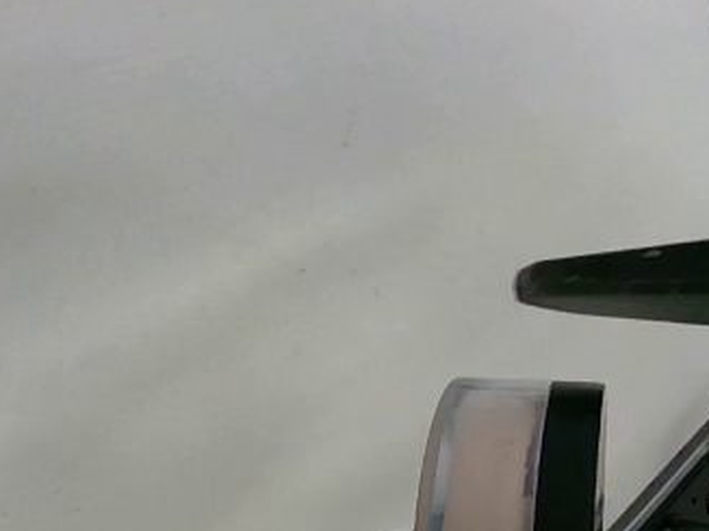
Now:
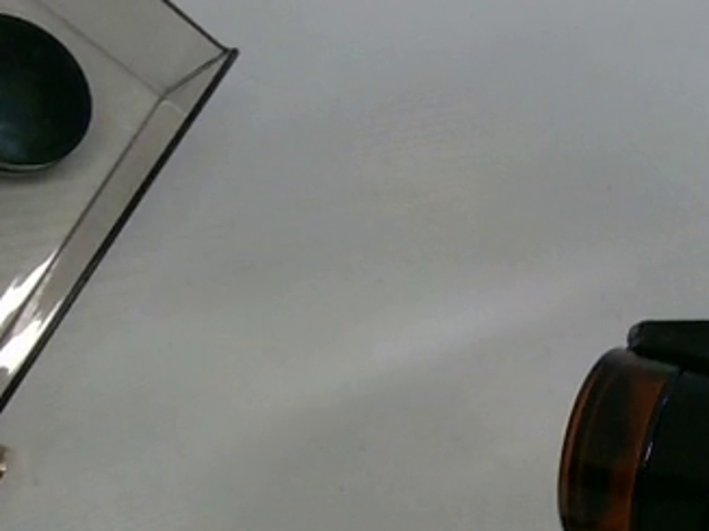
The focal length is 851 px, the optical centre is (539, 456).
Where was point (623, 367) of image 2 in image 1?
moved
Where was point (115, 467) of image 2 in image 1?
out of view
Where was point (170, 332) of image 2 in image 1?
out of view
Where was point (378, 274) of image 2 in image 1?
[61, 290]
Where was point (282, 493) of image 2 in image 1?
out of view
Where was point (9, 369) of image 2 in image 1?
out of view
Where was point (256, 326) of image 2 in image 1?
out of view
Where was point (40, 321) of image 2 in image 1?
out of view
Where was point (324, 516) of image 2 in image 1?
out of view
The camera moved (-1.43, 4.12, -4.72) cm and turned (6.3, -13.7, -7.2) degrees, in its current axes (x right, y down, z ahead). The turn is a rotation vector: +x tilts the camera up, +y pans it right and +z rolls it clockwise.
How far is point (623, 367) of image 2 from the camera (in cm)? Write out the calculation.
In image 1: it moved, so can't triangulate
Depth by eye ≈ 17.2 cm
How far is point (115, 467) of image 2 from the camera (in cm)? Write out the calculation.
In image 1: out of view, so can't triangulate
Depth by eye ≈ 32.0 cm
